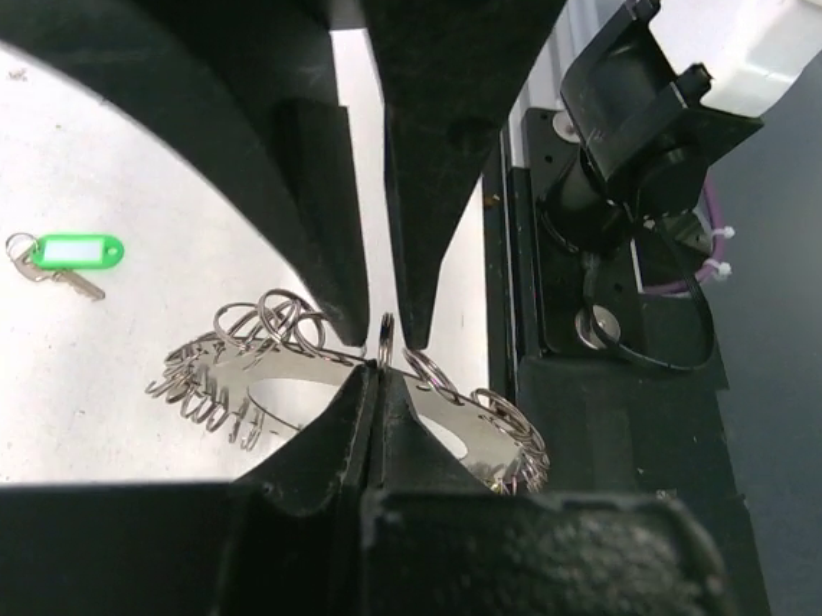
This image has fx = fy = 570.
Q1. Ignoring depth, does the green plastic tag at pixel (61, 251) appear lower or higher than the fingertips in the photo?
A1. higher

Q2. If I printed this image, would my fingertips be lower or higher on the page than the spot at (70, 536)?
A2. higher

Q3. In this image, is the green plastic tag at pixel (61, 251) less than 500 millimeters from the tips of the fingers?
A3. yes

